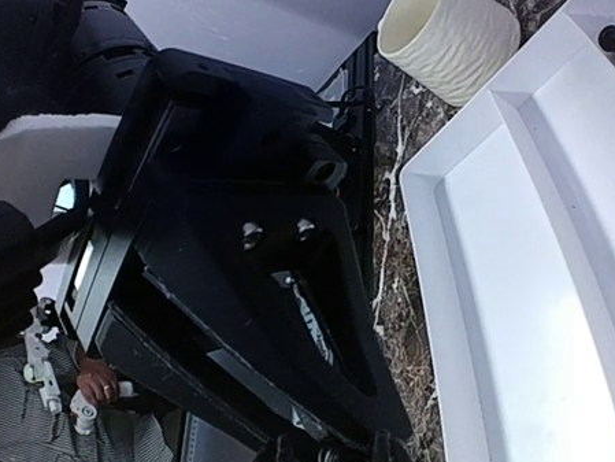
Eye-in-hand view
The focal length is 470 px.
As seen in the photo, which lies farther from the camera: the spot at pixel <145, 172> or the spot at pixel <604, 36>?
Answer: The spot at pixel <604, 36>.
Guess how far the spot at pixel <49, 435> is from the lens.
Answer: 92.5 centimetres.
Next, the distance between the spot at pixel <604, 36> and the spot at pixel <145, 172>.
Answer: 28.3 centimetres.
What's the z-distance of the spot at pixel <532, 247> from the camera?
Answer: 27.3 centimetres.
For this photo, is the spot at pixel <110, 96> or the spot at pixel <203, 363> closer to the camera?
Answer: The spot at pixel <203, 363>.
